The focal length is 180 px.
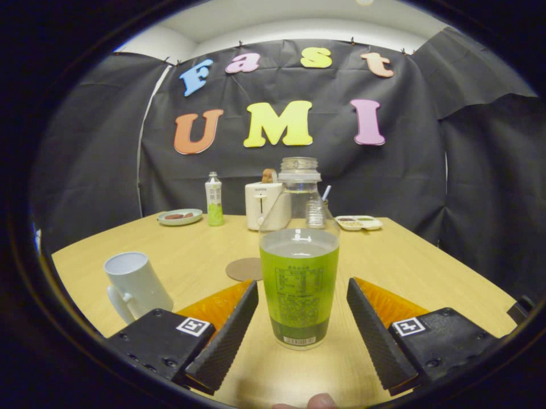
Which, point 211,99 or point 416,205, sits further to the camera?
point 211,99

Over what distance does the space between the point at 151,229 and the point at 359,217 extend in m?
0.806

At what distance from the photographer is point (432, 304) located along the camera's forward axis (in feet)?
0.465

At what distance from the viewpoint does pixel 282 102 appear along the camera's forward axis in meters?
0.795

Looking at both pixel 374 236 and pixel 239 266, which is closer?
pixel 239 266

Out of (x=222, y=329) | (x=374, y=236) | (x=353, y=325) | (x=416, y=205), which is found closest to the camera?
(x=222, y=329)

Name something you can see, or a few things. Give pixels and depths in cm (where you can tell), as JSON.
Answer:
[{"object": "white toaster", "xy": [267, 205]}, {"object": "round brown coaster", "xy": [245, 269], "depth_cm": 32.3}, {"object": "small clear jar", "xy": [315, 213]}, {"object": "small green-and-white bottle", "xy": [214, 199], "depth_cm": 60.6}, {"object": "white cup", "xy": [135, 286]}, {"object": "white divided dish", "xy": [359, 222], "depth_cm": 55.3}]

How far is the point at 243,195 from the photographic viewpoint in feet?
2.817

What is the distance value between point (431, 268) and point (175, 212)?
0.935m

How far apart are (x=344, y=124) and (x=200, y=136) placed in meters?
0.740

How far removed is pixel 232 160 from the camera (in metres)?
0.855

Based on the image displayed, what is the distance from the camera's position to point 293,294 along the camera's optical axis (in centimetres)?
11.5

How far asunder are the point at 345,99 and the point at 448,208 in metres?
0.823

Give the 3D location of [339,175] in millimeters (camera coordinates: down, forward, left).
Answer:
(-150, 772, -294)

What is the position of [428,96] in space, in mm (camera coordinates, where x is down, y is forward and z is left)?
(-713, 535, -804)

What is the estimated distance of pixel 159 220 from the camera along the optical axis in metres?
0.642

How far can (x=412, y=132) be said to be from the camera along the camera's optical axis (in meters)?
0.632

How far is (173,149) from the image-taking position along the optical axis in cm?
90.4
